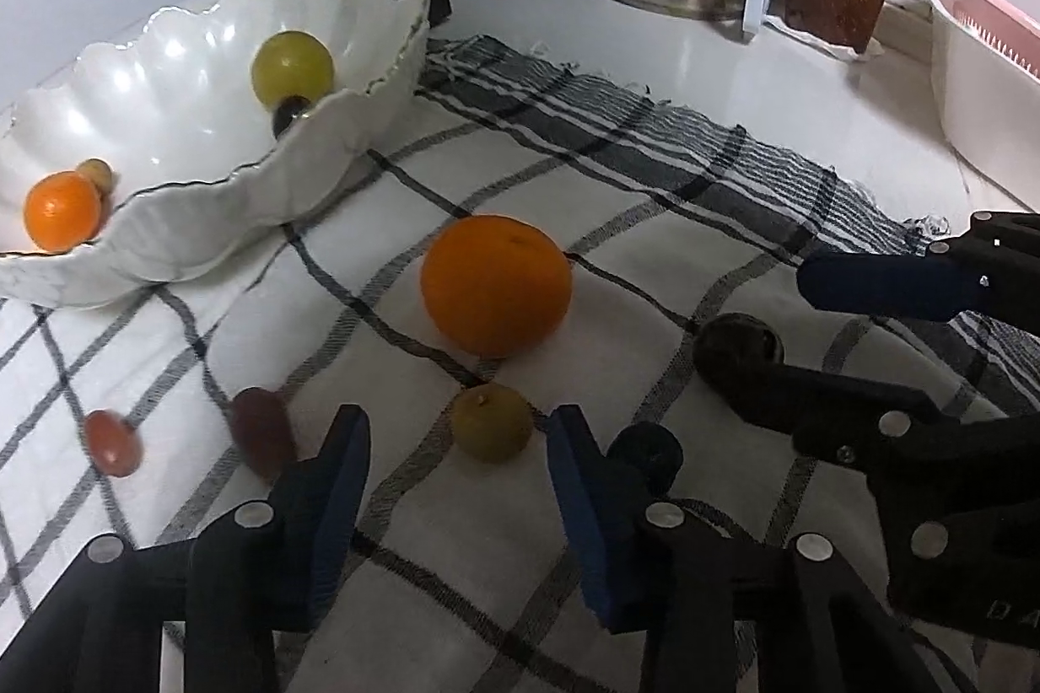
For the small green fruit, the width is 23 mm.
Going straight from the small green fruit seen at x=491, y=421 to the checked cloth seen at x=464, y=598 covers 47 mm.
